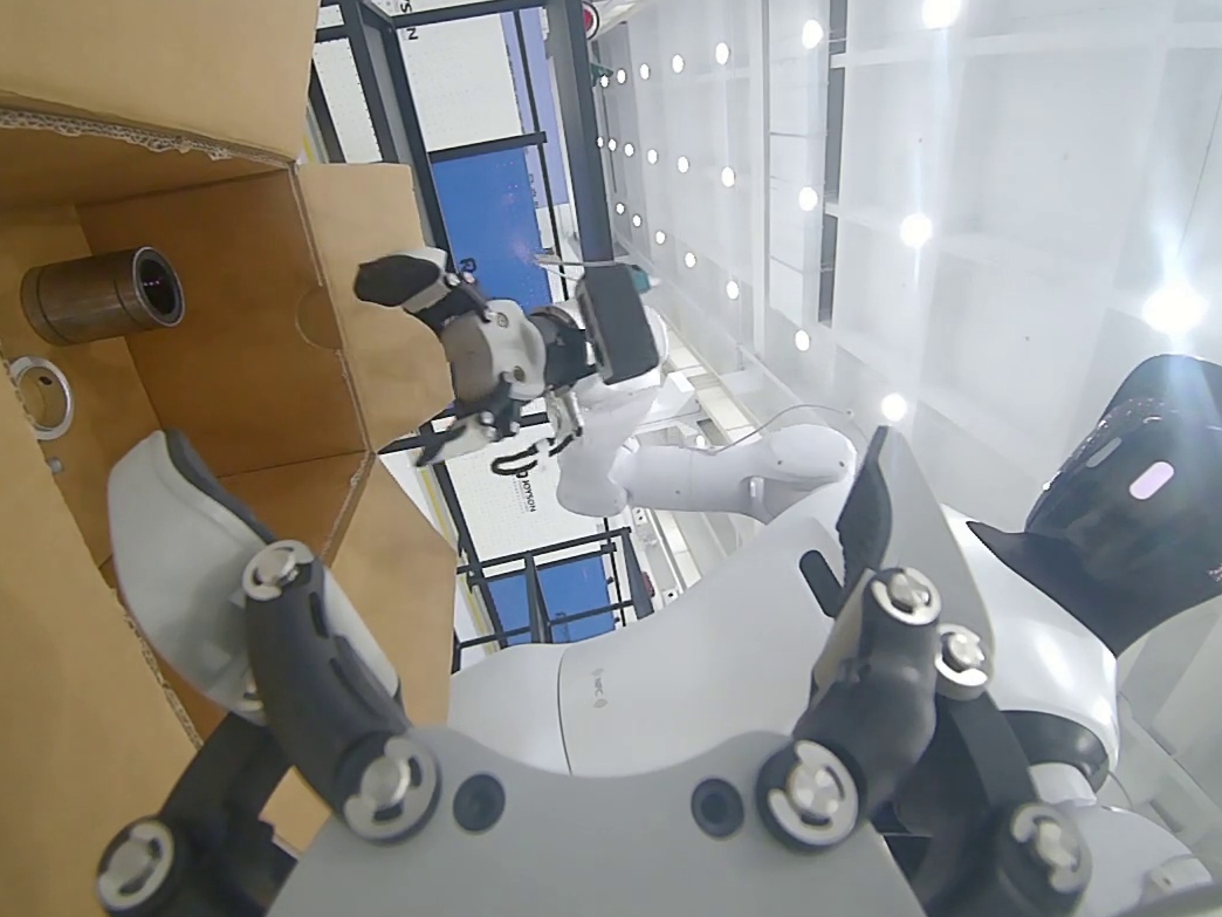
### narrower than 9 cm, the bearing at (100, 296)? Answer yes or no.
yes

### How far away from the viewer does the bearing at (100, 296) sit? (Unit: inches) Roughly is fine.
13 in

